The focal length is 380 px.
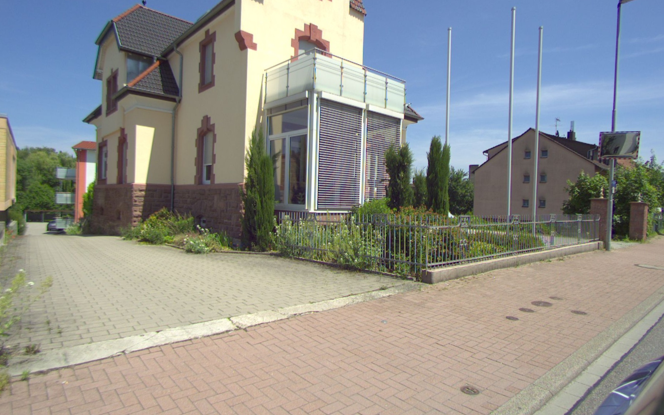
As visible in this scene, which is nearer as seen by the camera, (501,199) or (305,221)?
(305,221)

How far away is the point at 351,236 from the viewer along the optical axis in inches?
321

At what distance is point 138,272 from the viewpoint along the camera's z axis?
746 centimetres

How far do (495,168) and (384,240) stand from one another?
44.7m

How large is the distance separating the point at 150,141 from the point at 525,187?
4260 cm

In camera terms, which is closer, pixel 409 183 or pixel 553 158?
pixel 409 183

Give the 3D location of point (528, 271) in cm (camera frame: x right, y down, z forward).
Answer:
(412, 131, 824)

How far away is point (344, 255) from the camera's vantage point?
8086mm

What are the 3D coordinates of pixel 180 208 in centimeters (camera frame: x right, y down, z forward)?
(-669, 3, 1654)

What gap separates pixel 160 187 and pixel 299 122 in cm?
735

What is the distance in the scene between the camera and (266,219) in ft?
35.3

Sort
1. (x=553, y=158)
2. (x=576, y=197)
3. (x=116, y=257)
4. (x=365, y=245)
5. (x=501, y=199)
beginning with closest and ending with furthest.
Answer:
(x=365, y=245), (x=116, y=257), (x=576, y=197), (x=553, y=158), (x=501, y=199)

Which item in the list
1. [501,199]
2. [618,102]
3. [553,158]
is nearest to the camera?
[618,102]

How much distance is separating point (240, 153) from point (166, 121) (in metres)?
6.34

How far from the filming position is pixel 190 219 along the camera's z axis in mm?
13675

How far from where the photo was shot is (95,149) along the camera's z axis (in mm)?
22078

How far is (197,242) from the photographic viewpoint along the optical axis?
35.4ft

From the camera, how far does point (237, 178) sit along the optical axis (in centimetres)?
1292

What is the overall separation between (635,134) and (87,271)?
1603cm

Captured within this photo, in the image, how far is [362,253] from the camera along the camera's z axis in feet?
26.2

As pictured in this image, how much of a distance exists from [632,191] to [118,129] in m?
24.6

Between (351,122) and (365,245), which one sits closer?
(365,245)

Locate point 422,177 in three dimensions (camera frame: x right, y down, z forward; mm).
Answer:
(2686, -855, 11513)
